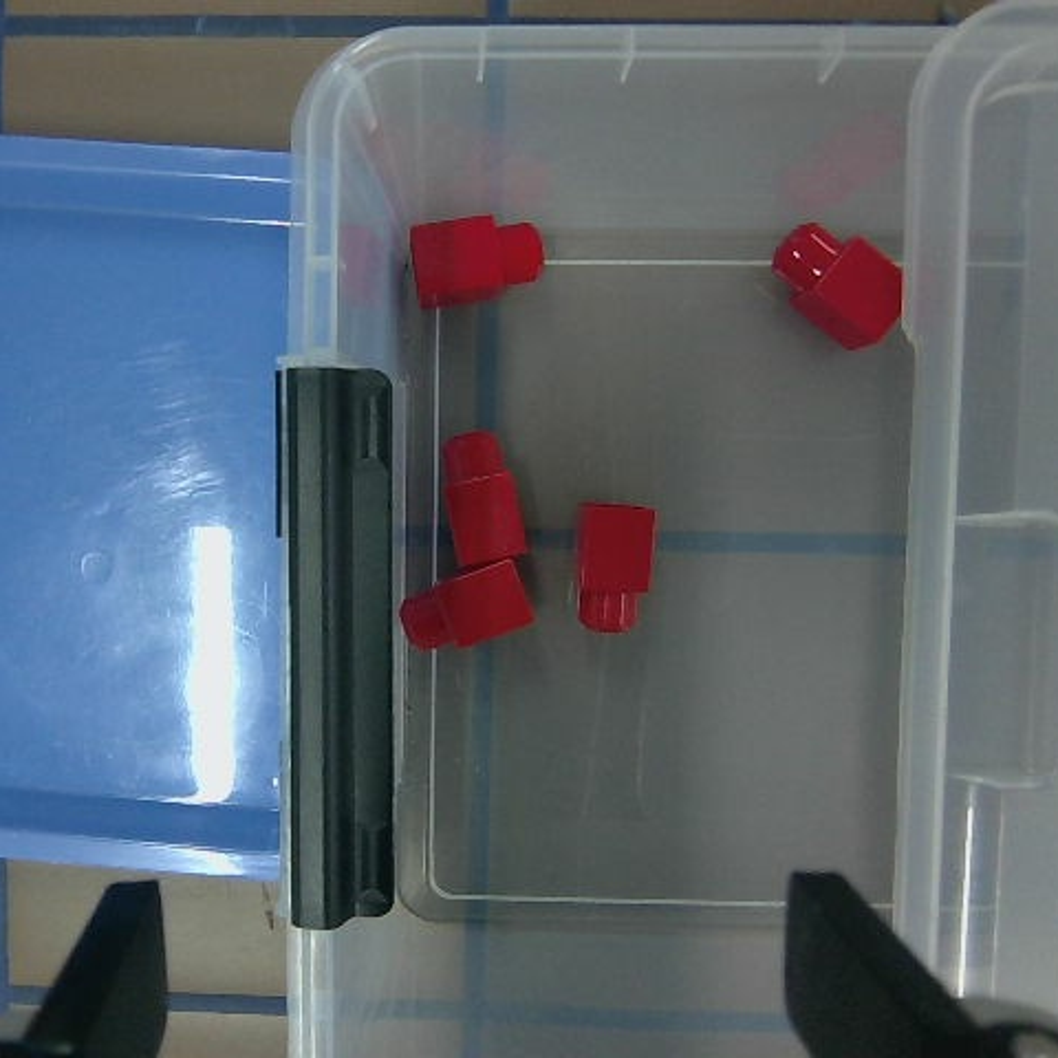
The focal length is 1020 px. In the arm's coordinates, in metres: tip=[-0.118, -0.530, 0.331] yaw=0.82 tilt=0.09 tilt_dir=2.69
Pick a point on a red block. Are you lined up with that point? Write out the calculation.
Red block: pixel (616, 538)
Spot straight below the gripper: (441, 643)
Gap right in the picture ≈ 0.077 m
Gap up in the picture ≈ 0.048 m
Picture right, in the arm's axes = (cos(yaw), sin(yaw)) = (cos(0.82), sin(0.82)) = (0.682, 0.731)
Picture up, in the arm's axes = (-sin(yaw), cos(yaw)) = (-0.731, 0.682)
Move = gap right * picture right + gap up * picture up = 0.077 * (0.682, 0.731) + 0.048 * (-0.731, 0.682) = (0.017, 0.089) m
Target = tip + move = (-0.118, -0.530) + (0.017, 0.089) = (-0.101, -0.441) m
Distance to move = sqrt(0.017^2 + 0.089^2) = 0.091 m
Lined up (within 0.02 m)? 0.091 >= 0.02, so no
